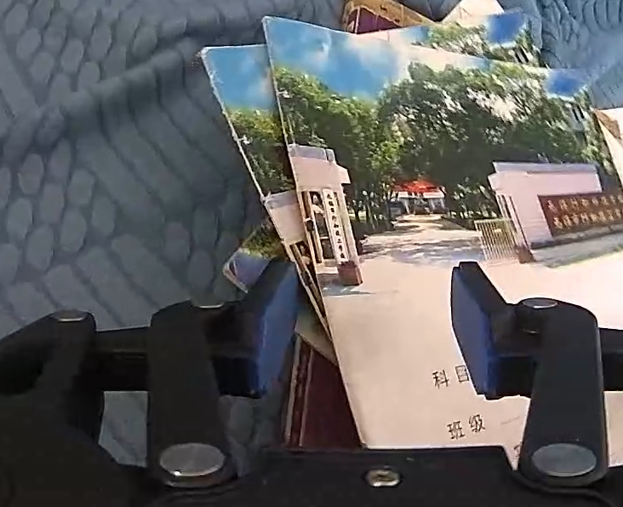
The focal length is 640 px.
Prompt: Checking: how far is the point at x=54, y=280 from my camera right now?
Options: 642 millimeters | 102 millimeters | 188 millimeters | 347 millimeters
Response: 188 millimeters

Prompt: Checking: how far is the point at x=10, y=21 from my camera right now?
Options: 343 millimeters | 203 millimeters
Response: 203 millimeters

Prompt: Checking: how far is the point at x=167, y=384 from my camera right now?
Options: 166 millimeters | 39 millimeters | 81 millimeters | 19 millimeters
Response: 81 millimeters

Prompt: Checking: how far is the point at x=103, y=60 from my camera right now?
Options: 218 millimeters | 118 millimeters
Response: 218 millimeters

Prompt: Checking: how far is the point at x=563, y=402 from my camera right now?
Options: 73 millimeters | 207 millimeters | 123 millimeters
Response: 73 millimeters

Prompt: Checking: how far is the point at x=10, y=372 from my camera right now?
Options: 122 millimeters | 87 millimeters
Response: 87 millimeters

